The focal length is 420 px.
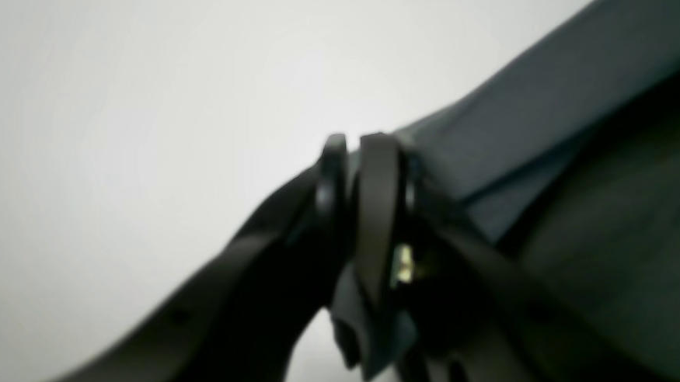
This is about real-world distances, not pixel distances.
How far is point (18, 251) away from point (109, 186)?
7.9 cm

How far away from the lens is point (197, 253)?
276mm

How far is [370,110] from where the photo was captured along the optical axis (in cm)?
26.1

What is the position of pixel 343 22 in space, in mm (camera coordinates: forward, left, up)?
(274, -3, 110)

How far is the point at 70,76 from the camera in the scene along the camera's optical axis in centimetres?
31.9

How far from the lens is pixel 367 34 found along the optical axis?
0.269 m

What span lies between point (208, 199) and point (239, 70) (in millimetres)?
90

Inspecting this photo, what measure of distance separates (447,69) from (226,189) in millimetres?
159

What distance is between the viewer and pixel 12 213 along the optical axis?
1.021 ft

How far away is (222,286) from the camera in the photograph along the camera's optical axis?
7.1 centimetres

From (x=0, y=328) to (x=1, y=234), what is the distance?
0.064 metres

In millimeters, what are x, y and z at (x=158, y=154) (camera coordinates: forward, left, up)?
(295, 123, 25)

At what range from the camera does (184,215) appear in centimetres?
28.4

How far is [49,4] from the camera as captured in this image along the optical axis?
0.331 m

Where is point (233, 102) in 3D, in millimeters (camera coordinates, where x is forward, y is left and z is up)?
(287, 71, 59)

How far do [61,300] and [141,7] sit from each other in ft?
0.694

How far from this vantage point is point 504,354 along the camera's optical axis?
0.062 meters

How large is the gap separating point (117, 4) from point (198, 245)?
0.628 ft
